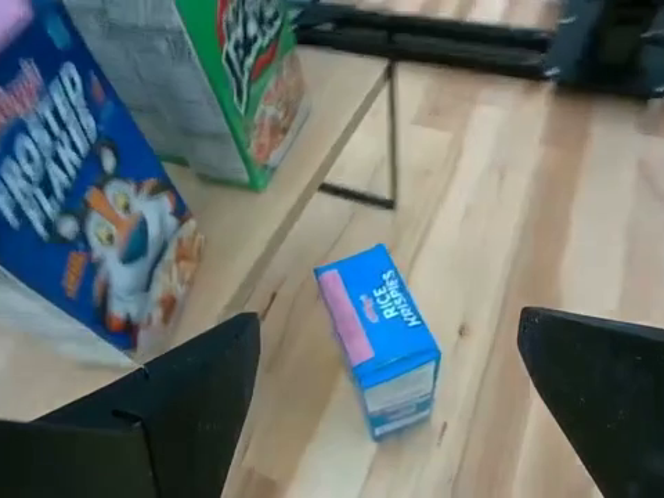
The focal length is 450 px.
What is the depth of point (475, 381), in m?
0.319
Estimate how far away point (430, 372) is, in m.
0.223
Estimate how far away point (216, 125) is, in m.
0.207
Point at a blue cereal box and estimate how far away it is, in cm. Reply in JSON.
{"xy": [383, 332], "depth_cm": 21.7}
